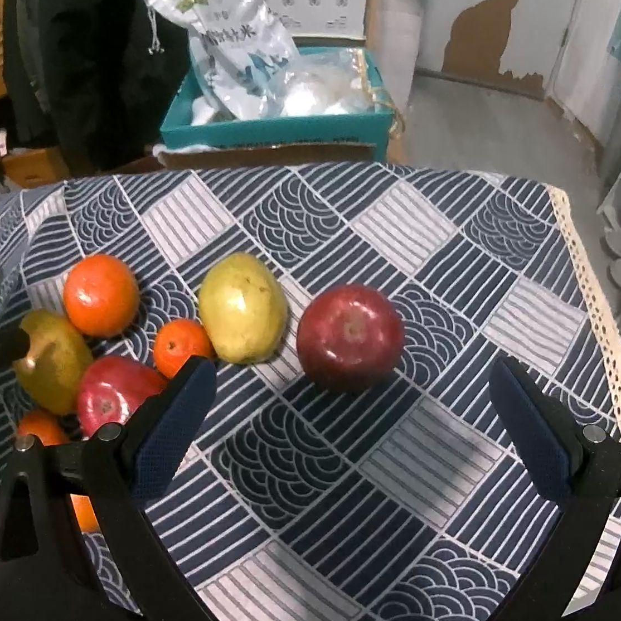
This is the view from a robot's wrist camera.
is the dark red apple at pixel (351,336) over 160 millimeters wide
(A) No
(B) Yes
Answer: (A)
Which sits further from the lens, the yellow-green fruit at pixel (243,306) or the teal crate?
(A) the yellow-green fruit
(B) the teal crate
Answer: (B)
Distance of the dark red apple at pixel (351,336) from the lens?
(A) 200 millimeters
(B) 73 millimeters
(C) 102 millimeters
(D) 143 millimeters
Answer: (A)
